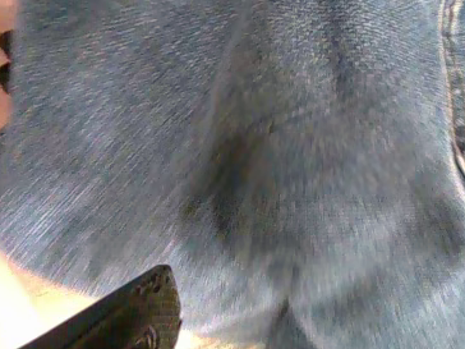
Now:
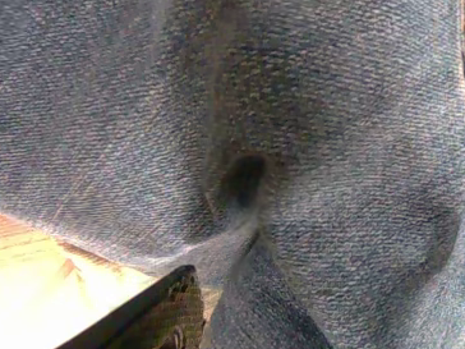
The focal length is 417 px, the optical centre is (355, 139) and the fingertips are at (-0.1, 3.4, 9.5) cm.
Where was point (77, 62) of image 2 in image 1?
[140, 172]
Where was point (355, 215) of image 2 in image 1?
[370, 291]
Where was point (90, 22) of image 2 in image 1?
[150, 141]
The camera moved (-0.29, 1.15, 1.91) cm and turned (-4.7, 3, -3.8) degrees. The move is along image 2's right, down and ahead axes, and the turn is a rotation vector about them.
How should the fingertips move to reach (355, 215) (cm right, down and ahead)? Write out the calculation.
In image 1: (370, 291)
Lens distortion: too large to triangulate
Depth: about 10.2 cm
Right of the camera = (x - centre x) * depth / focal length = (355 - 355) * 10.2 / 417 = 0.0 cm
Down from the camera = (y - centre y) * depth / focal length = (215 - 139) * 10.2 / 417 = 1.9 cm
Offset = (right, down, depth) - fingertips = (0.0, 1.9, 10.2) - (-0.1, 3.4, 9.5) = (0.1, -1.5, 0.7) cm
Between the fingers? maybe
